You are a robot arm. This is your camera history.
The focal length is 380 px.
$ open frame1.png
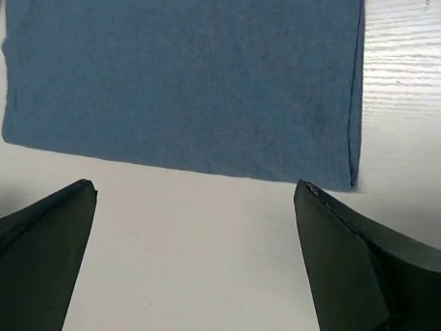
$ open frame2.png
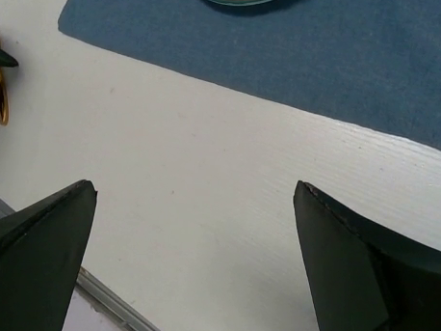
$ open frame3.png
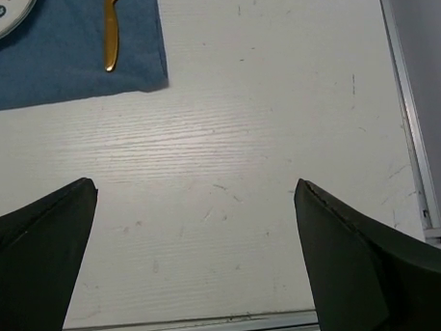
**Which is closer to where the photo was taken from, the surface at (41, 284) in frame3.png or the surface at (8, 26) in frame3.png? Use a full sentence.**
Comparing the surface at (41, 284) in frame3.png with the surface at (8, 26) in frame3.png, the nearer to the camera is the surface at (41, 284) in frame3.png.

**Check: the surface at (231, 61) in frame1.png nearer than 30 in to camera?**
yes

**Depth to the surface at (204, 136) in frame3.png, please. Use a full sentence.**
The distance between the camera and the surface at (204, 136) in frame3.png comes out to 17.8 in.

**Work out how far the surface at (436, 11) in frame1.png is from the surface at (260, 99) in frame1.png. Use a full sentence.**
Taking depth into account, the surface at (436, 11) in frame1.png and the surface at (260, 99) in frame1.png are 5.7 in apart.

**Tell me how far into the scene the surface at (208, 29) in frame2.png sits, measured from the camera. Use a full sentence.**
Along the camera's viewing axis, the surface at (208, 29) in frame2.png is 14.8 in out.

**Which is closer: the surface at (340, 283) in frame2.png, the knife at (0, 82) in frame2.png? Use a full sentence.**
Out of the surface at (340, 283) in frame2.png and the knife at (0, 82) in frame2.png, closest to the camera is the surface at (340, 283) in frame2.png.

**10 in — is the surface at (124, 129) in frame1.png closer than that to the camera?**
no

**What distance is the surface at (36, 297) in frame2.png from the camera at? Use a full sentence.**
Along the camera's viewing axis, the surface at (36, 297) in frame2.png is 4.0 in out.

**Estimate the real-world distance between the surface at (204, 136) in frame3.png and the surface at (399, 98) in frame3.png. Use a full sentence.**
Going straight from the surface at (204, 136) in frame3.png to the surface at (399, 98) in frame3.png covers 9.8 in.

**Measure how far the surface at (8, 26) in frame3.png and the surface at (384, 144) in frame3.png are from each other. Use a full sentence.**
The vector from the surface at (8, 26) in frame3.png to the surface at (384, 144) in frame3.png has a length of 19.0 in.

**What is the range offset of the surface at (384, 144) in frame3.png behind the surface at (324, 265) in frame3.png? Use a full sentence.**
The surface at (384, 144) in frame3.png is farther from the camera than the surface at (324, 265) in frame3.png by 13.5 in.

